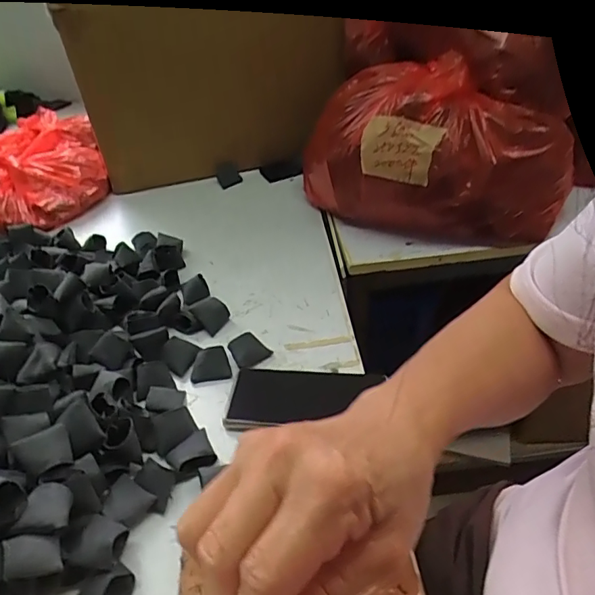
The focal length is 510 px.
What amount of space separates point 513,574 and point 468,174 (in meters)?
0.446

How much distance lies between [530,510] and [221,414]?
29.3 centimetres

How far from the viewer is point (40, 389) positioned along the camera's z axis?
479mm

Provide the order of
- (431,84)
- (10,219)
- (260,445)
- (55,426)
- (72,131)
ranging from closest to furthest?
(260,445)
(55,426)
(431,84)
(10,219)
(72,131)

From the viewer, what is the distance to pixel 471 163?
24.78 inches

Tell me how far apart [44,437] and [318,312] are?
0.330 meters

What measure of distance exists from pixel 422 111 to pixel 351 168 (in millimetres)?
115

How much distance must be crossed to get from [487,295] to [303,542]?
0.851 ft

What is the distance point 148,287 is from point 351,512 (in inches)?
21.06

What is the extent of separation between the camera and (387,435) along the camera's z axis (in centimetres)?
20.9

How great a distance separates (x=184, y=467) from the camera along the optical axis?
45.8cm

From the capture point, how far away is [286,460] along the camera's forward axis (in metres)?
0.181

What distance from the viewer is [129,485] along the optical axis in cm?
44.9

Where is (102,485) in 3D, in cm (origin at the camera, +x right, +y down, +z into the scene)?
(-17.1, 16.6, 44.4)

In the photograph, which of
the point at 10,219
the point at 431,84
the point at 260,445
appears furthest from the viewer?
the point at 10,219

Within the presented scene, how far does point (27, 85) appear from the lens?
1.163 meters

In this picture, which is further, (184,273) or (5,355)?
(184,273)

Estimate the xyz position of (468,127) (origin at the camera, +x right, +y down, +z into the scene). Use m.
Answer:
(0.214, -0.213, 0.632)

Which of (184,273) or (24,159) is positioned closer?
(184,273)

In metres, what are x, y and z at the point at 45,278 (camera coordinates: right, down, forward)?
(-0.313, -0.023, 0.628)

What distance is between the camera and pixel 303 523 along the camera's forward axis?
168 millimetres

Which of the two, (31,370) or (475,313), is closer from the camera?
(475,313)

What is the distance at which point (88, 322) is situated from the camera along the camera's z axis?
602 millimetres
